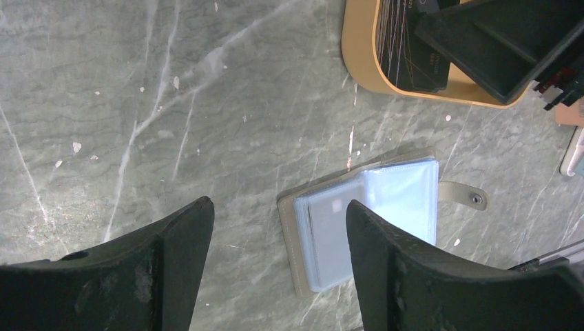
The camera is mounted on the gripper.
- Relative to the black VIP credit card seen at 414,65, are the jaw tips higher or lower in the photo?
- Lower
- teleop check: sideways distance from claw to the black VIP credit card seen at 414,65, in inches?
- 3.8 in right
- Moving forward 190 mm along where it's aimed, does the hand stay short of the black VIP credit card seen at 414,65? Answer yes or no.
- No
